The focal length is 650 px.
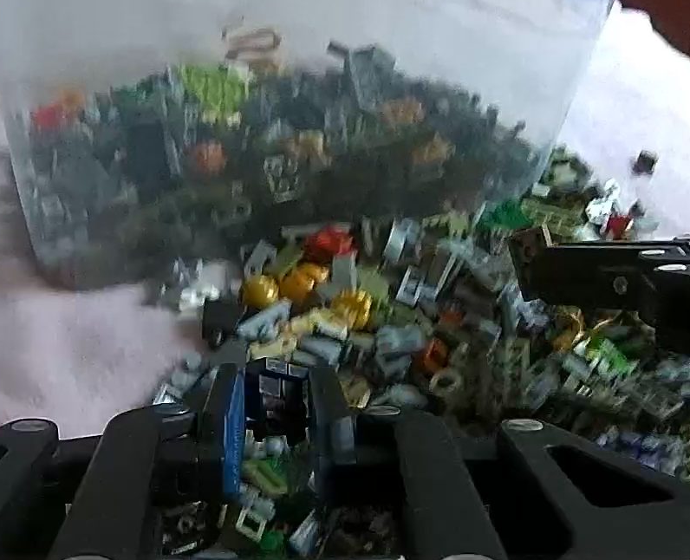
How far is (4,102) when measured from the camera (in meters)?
0.176

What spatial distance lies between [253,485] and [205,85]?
0.123 m

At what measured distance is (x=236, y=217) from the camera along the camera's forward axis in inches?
9.53

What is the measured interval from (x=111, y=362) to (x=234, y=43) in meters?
0.114

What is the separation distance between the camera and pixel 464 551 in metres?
0.065

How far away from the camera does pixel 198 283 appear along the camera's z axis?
0.240 meters

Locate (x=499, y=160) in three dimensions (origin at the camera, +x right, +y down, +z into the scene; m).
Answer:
(0.071, -0.053, 0.286)

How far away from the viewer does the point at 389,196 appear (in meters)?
0.270

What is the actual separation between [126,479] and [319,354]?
5.41 inches

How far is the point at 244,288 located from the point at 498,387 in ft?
0.315

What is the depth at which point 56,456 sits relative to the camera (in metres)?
0.086

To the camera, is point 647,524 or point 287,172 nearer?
point 647,524

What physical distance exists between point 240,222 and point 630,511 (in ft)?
0.645

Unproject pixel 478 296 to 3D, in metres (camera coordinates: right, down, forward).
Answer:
(0.052, 0.007, 0.248)

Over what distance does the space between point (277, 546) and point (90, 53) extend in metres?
0.150

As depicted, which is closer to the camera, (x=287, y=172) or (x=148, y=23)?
(x=148, y=23)

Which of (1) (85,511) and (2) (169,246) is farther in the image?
(2) (169,246)

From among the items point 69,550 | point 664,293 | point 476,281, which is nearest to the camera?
point 69,550

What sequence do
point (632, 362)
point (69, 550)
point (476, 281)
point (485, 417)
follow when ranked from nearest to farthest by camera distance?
point (69, 550)
point (485, 417)
point (632, 362)
point (476, 281)

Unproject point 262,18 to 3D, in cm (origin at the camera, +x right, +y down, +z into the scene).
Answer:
(-2.4, -7.9, 18.5)

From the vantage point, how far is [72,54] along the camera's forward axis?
6.67 inches

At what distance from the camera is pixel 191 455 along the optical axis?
0.306ft

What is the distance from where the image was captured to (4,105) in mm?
177
